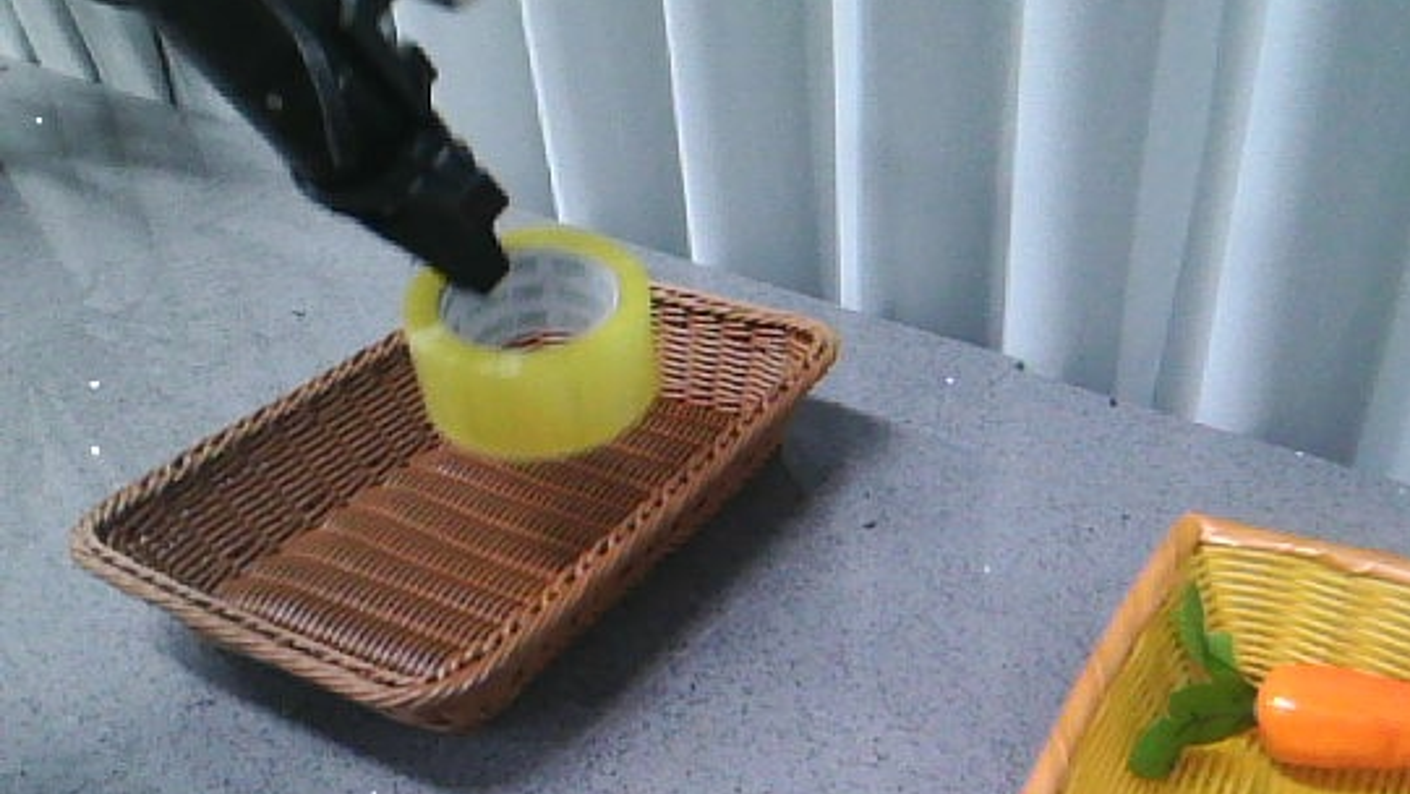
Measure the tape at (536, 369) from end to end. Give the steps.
True span: about 10.7 cm
Opposite edges: (415, 368), (651, 321)
Span in pixels = sqrt((651 - 415)^2 + (368 - 321)^2) = 241 px
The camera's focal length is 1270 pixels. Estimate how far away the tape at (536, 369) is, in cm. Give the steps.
Depth = focal length * true span / span in pixels = 1270 * 10.7 / 241 = 56.4 cm
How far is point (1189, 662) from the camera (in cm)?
54.4
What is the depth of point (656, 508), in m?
0.592
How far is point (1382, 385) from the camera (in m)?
0.736
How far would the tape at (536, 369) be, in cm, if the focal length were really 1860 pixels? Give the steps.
Depth = focal length * true span / span in pixels = 1860 * 10.7 / 241 = 82.6 cm
